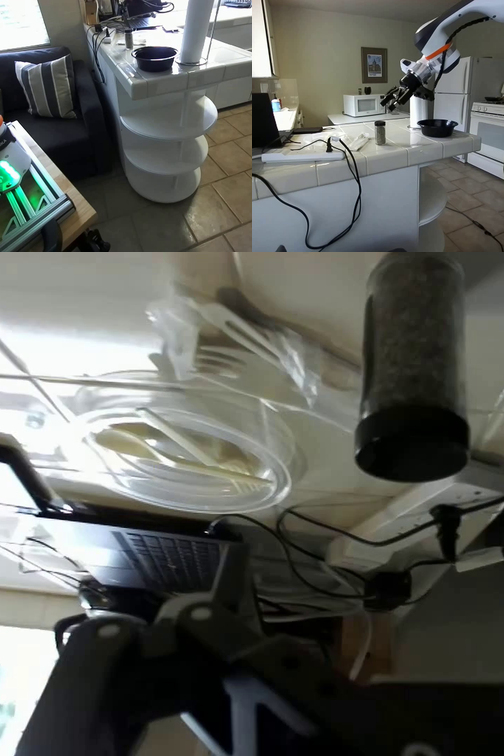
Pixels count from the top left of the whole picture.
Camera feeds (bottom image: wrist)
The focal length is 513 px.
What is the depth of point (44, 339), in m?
0.31
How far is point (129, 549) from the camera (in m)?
0.65
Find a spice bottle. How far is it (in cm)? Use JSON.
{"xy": [416, 357], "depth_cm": 19.3}
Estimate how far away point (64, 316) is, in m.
0.28
